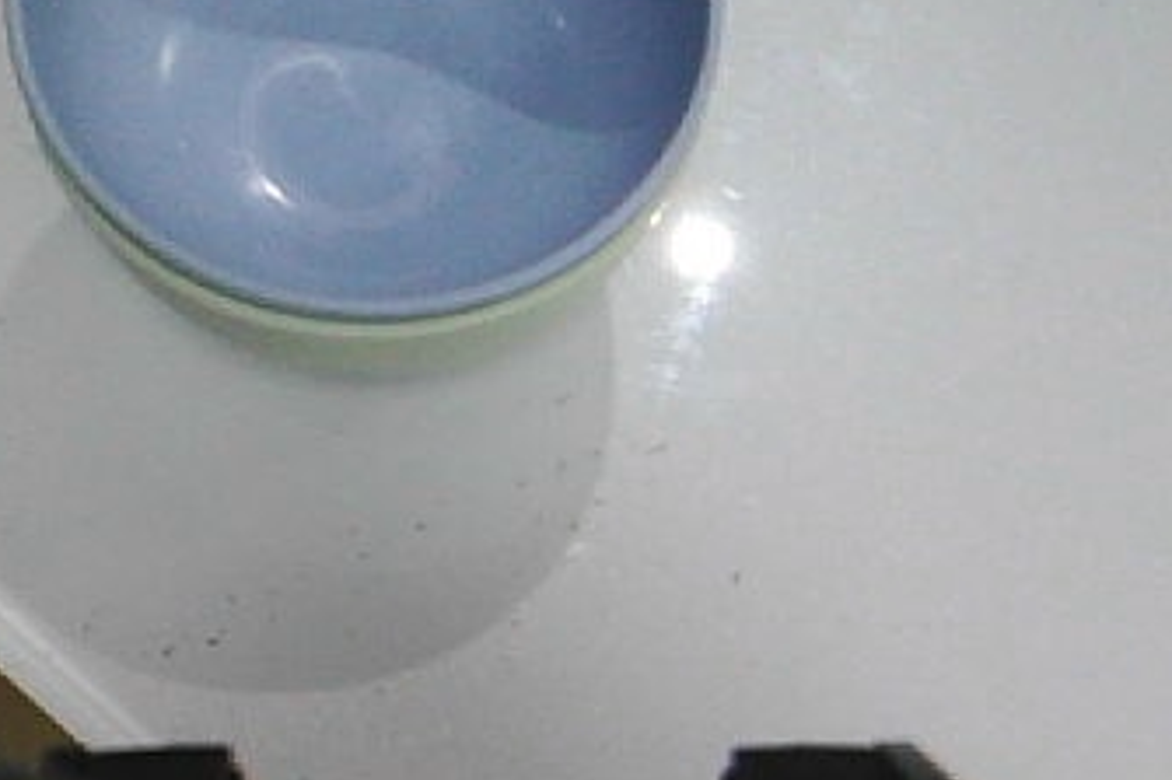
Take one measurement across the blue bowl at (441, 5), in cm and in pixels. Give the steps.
Physical size: about 13.4 cm
Endpoints: (8, 5), (711, 5)
Apparent size = 711 - 8 = 703 px
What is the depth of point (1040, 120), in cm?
40.8
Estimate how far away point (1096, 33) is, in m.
0.42
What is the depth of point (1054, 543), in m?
0.36
